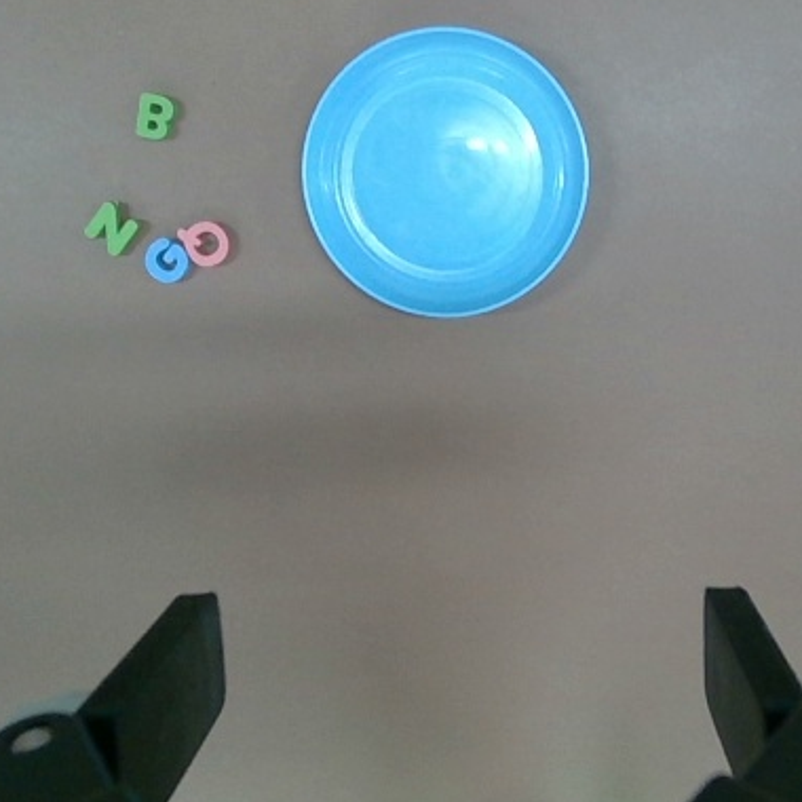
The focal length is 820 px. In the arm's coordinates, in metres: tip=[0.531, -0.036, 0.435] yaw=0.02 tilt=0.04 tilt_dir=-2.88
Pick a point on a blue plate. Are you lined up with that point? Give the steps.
Blue plate: at (446, 172)
Spot straight below the gripper: (521, 313)
Offset right in the picture ≈ -0.052 m
Offset up in the picture ≈ 0.103 m
Picture right, in the arm's axes = (cos(yaw), sin(yaw)) = (cos(0.02), sin(0.02)) = (1.000, 0.020)
Picture up, in the arm's axes = (-sin(yaw), cos(yaw)) = (-0.020, 1.000)
Move = offset right * picture right + offset up * picture up = -0.052 * (1.000, 0.020) + 0.103 * (-0.020, 1.000) = (-0.054, 0.102) m
New position = tip + move = (0.531, -0.036) + (-0.054, 0.102) = (0.477, 0.066) m
Distance to move = sqrt((-0.054)^2 + 0.102^2) = 0.115 m
Lined up (within 0.02 m)? 0.115 >= 0.02, so no
